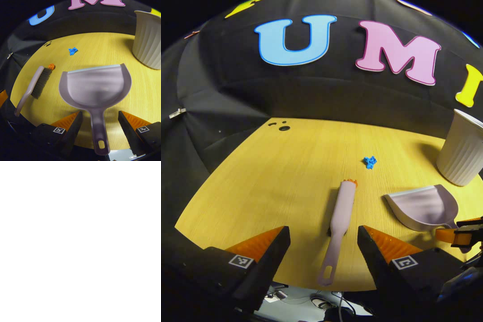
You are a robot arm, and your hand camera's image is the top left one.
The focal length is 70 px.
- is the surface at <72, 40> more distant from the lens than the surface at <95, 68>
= yes
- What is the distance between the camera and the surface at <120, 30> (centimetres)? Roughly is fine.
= 37
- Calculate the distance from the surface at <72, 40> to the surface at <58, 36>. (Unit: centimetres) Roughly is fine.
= 28
